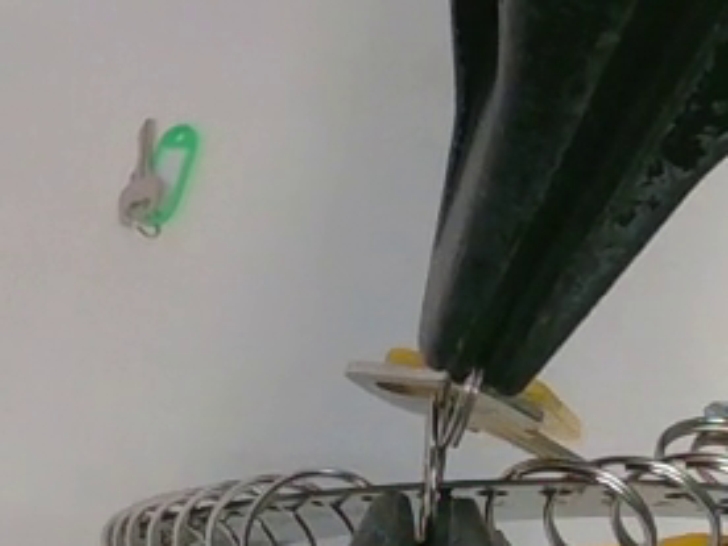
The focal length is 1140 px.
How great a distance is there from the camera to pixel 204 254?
0.50 meters

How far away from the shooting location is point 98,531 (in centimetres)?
46.7

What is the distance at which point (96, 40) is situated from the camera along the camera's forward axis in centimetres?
57.5

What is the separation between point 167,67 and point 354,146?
4.54 inches

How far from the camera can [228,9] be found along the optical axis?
54.5 centimetres

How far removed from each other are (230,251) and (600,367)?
17.1 centimetres

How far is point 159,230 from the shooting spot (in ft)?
1.68

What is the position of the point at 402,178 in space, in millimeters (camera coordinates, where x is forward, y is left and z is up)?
(469, -16, 38)

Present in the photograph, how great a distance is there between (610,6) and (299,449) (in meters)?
0.36

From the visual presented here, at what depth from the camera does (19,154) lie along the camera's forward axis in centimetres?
56.8

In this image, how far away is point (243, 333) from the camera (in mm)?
473

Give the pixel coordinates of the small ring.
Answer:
[449,428]

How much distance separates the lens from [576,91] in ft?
0.32

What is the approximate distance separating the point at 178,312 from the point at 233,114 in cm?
9.4

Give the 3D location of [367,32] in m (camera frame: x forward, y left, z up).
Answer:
(0.505, -0.003, 0.102)
